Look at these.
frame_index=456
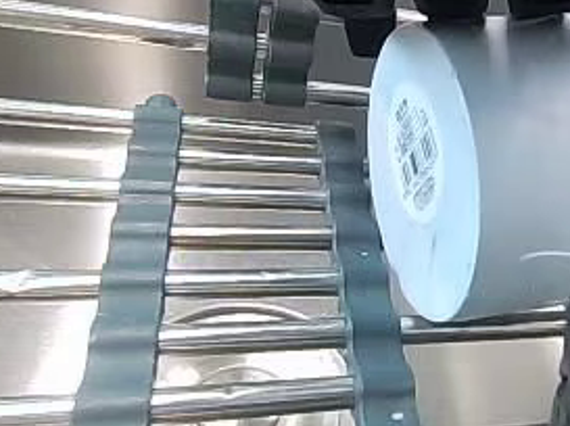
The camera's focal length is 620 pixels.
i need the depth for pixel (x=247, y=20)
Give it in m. 0.153 m.
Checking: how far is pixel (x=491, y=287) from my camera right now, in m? 0.109 m.
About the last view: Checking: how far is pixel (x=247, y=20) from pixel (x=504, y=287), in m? 0.089 m.
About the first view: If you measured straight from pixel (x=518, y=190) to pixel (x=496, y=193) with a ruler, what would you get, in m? 0.004 m.
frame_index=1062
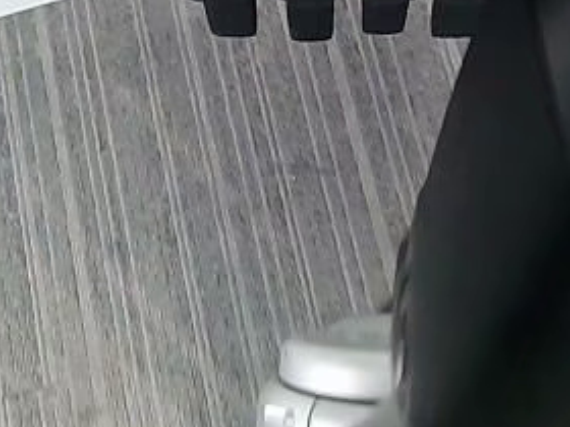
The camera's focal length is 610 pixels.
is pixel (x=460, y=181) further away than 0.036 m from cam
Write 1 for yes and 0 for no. 1
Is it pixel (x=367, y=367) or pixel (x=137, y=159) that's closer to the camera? Pixel (x=367, y=367).
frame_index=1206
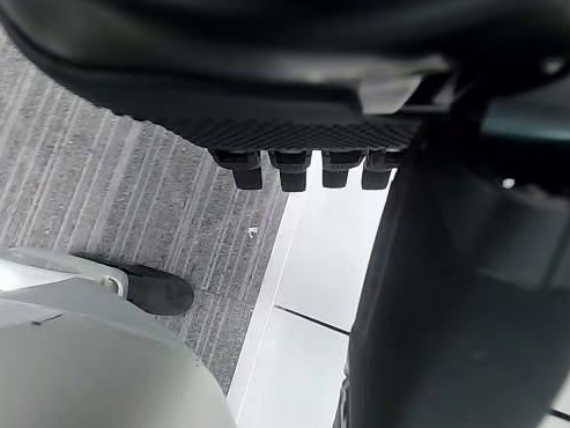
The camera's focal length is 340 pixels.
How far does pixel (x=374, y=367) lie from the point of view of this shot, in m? 0.065 m.
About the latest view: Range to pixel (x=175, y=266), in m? 0.576 m.
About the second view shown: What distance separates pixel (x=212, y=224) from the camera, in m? 0.631 m.
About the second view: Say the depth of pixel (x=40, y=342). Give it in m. 0.654 m.
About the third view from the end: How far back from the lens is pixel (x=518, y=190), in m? 0.099 m.
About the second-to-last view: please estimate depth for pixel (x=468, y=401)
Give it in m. 0.078 m.
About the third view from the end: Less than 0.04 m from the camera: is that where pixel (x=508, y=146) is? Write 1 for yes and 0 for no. 0
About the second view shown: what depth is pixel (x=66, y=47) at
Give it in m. 0.677 m.
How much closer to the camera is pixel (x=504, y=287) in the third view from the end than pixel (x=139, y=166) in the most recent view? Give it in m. 0.464 m.
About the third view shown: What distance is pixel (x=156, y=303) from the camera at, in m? 0.536 m.
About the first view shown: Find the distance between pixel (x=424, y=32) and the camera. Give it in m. 0.110 m.
